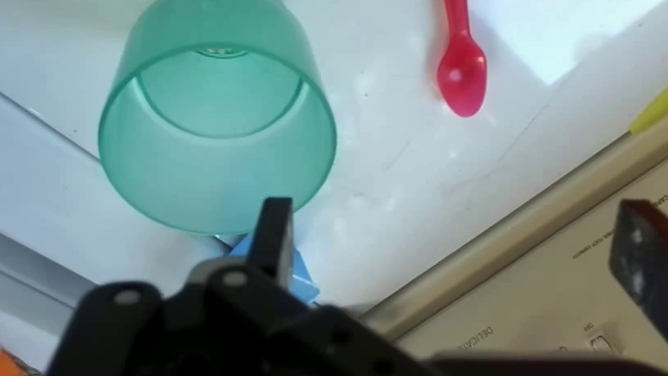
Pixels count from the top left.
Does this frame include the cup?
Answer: Yes
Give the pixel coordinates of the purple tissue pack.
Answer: Not in the image
